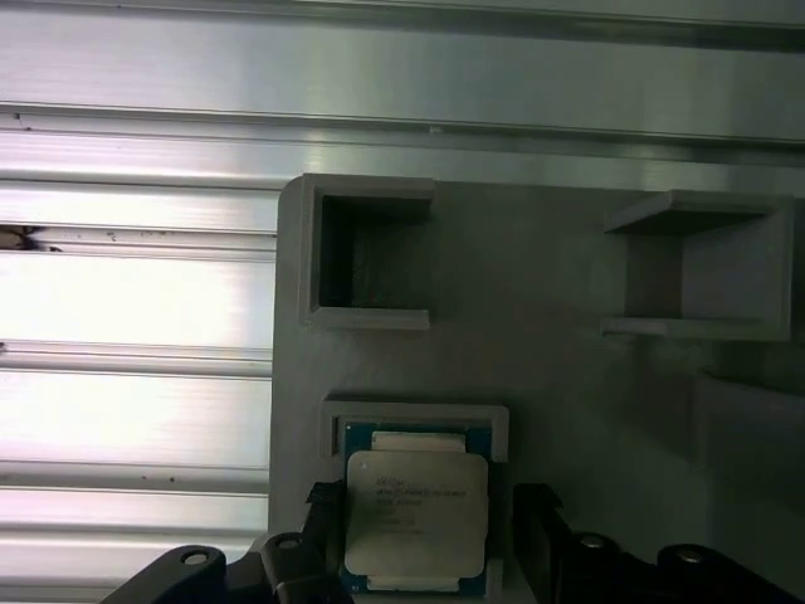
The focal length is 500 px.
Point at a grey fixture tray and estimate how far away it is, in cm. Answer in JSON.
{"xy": [708, 254], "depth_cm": 15.1}
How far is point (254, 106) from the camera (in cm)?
16.6
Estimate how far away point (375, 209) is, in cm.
14.2
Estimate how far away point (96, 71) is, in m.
0.165
